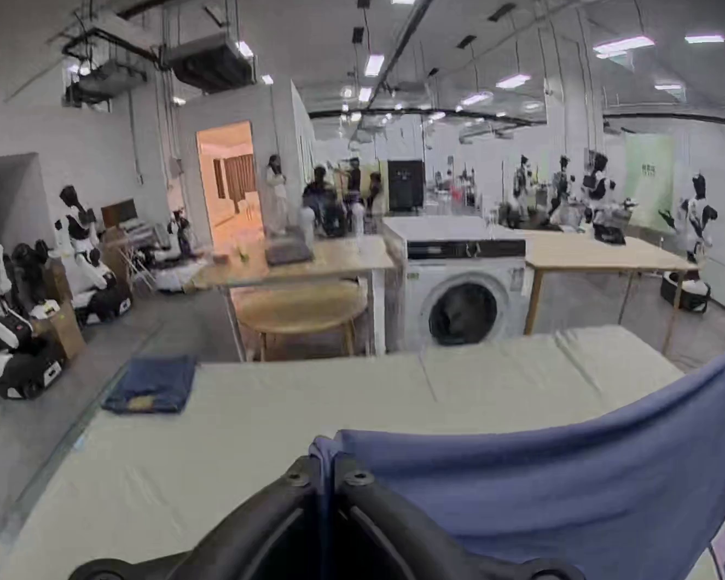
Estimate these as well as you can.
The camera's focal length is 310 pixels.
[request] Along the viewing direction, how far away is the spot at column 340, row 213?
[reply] It's about 2.57 m away.
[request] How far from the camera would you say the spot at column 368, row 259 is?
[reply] 1.43 m.
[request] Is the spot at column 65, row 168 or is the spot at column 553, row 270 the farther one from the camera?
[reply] The spot at column 65, row 168 is further away.
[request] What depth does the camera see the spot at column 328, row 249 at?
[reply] Maybe 1.61 m.
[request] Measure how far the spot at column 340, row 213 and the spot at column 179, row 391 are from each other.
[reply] They're about 2.08 m apart.
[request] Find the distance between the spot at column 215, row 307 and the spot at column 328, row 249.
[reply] Close to 1.83 m.
